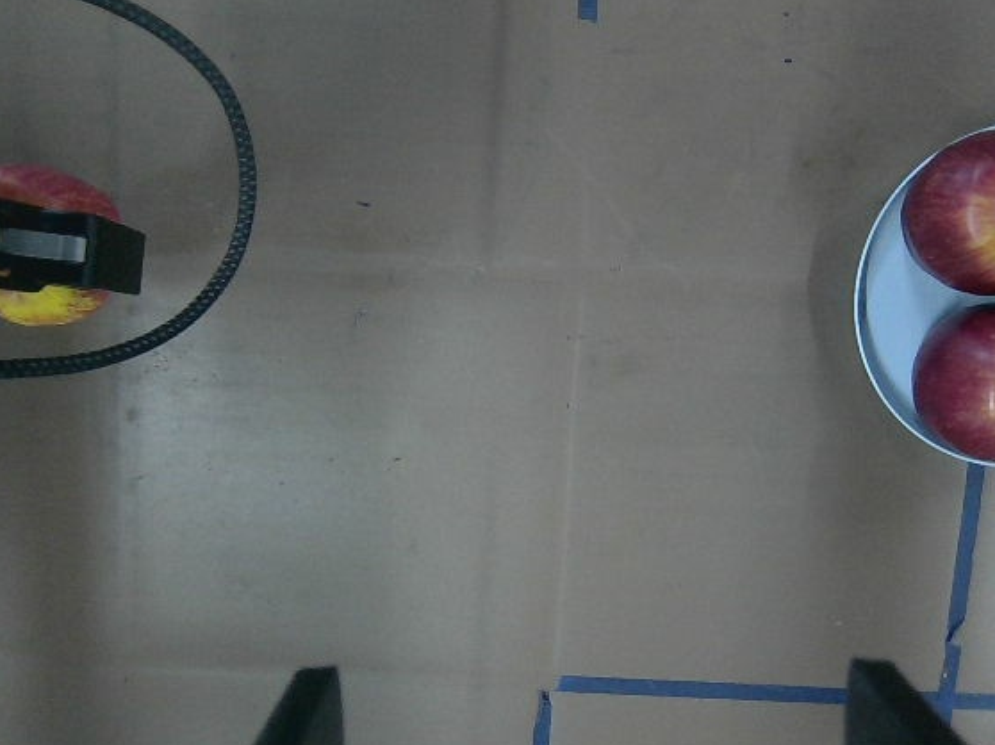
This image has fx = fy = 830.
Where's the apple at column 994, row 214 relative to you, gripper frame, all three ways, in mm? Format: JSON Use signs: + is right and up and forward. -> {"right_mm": 202, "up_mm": 111, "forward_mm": 236}
